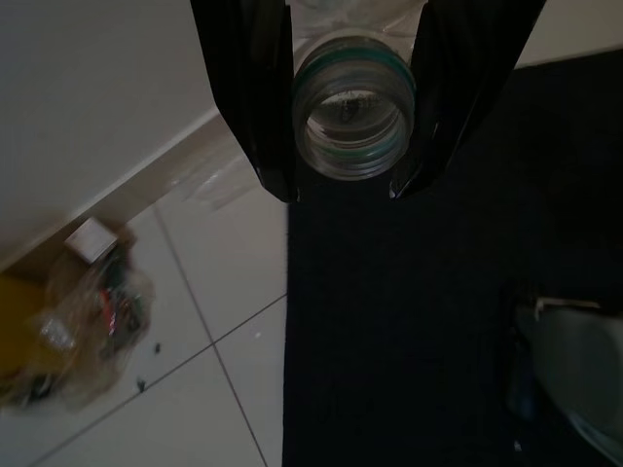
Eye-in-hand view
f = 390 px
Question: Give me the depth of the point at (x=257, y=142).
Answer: The camera is 77 mm from the point at (x=257, y=142).

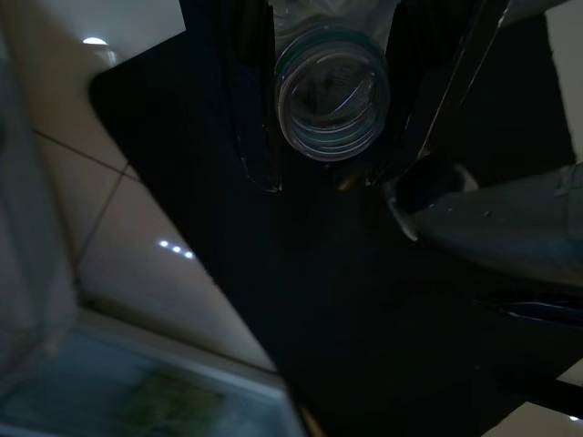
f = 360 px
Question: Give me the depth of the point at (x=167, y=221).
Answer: The camera is 749 mm from the point at (x=167, y=221).

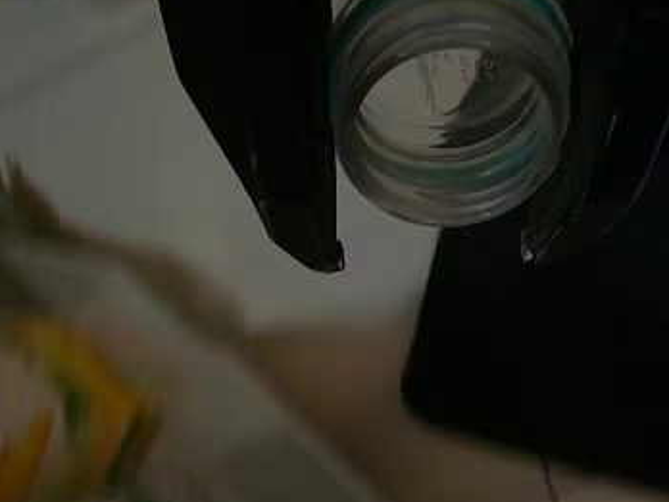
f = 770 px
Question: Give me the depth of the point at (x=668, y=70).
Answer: The camera is 74 mm from the point at (x=668, y=70).

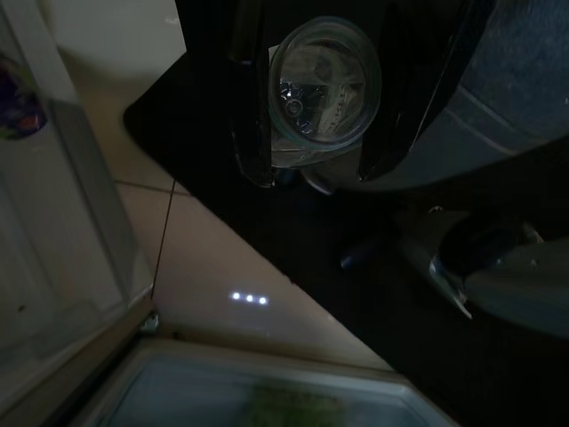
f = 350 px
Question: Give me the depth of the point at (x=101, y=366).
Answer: The camera is 389 mm from the point at (x=101, y=366).

